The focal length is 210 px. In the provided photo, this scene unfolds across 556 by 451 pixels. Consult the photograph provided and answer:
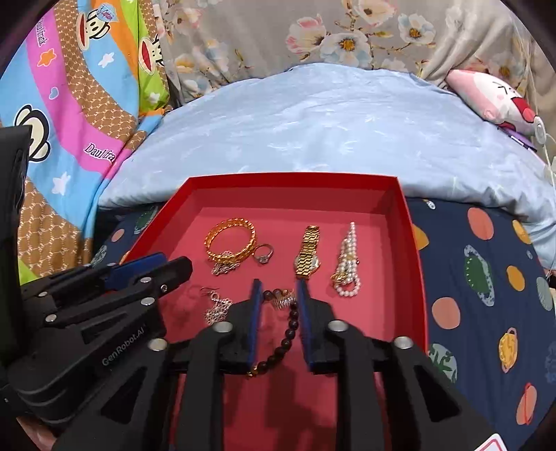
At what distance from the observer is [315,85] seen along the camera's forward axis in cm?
61.4

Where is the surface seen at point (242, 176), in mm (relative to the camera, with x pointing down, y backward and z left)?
(-63, -228, 41)

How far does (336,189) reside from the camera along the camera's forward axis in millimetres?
209

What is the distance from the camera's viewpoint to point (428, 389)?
43 mm

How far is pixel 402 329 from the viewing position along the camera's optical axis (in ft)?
0.40

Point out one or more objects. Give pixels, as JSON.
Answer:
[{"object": "navy planet-print cloth", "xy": [487, 277]}, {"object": "dark bead bracelet", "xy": [288, 333]}, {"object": "silver chain earring", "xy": [215, 308]}]

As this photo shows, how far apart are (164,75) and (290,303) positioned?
3.242 ft

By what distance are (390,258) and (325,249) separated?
0.203 ft

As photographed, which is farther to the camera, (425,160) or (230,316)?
(425,160)

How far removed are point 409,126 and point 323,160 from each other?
0.23m

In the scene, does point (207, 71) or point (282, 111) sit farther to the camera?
point (207, 71)

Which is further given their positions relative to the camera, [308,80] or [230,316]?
[308,80]

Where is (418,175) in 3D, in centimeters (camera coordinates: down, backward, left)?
(-6.9, -20.8, -16.4)

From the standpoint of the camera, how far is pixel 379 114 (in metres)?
0.36

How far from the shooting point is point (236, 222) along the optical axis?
24.2cm

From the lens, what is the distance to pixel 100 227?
0.33 m

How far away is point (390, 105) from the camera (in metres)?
0.42

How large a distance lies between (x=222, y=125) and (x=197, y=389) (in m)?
0.47
